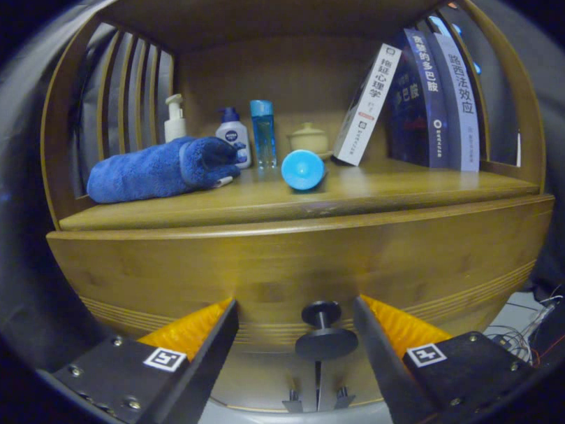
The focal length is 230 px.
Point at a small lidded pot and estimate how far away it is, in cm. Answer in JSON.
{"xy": [309, 138], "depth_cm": 35.6}
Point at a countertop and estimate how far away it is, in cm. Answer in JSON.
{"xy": [404, 188], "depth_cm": 15.7}
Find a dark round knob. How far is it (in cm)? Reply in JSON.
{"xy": [325, 337], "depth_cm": 10.9}
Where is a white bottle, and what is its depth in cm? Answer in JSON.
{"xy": [233, 137], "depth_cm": 38.7}
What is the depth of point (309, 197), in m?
0.153
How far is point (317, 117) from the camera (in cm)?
44.2
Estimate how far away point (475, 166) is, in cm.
23.3
